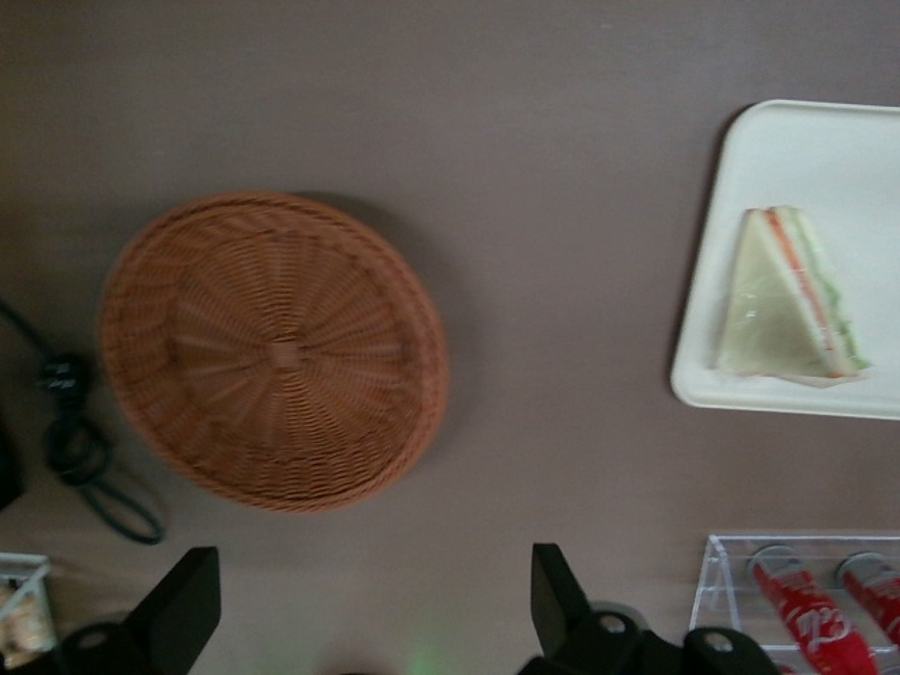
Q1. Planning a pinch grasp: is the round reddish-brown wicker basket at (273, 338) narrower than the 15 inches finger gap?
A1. yep

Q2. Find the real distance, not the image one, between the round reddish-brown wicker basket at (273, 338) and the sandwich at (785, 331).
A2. 17.9 inches

